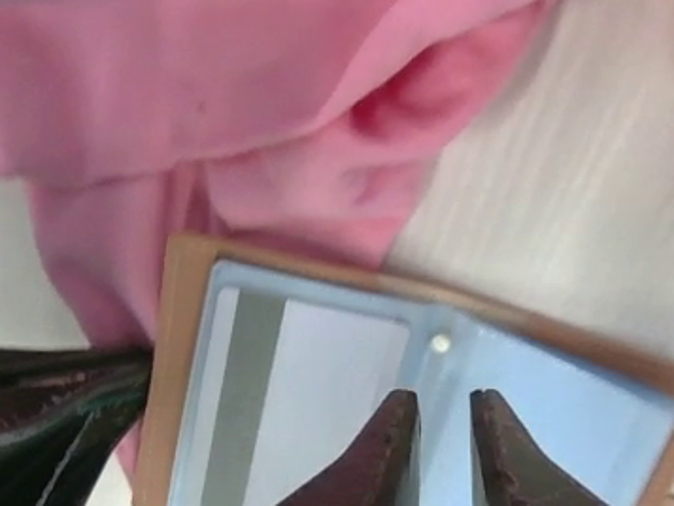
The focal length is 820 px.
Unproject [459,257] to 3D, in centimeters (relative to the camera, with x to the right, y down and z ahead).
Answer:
(3.5, 0.1, 22.7)

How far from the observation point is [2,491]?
0.206m

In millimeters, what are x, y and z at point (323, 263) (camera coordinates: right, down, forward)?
(-3, 3, 231)

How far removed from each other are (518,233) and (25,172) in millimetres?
136

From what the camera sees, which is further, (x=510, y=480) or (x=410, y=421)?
(x=410, y=421)

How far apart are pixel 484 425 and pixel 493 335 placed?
11.2 cm

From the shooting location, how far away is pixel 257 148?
8.11 inches

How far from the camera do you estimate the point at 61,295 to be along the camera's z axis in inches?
9.92

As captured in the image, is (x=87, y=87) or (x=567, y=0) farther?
(x=87, y=87)

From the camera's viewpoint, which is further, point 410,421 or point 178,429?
point 178,429

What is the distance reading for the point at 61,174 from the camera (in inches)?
9.36

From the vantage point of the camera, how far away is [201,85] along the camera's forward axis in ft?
0.705

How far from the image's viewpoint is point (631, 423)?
0.214 m

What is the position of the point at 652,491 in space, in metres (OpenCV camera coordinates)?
(0.091, 0.069, 0.222)

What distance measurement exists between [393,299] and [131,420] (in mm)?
89

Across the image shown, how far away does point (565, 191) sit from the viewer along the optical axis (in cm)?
21.3

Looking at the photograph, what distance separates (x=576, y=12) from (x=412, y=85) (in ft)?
0.158

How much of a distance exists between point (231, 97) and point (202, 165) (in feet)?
0.078

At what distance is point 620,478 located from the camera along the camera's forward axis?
0.215 metres

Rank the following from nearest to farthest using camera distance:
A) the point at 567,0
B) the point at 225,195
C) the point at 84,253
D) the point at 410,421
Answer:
the point at 410,421, the point at 567,0, the point at 225,195, the point at 84,253

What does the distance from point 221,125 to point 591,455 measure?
132 mm

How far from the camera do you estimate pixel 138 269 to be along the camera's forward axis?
0.793ft

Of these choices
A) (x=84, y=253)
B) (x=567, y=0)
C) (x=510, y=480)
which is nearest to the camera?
(x=510, y=480)
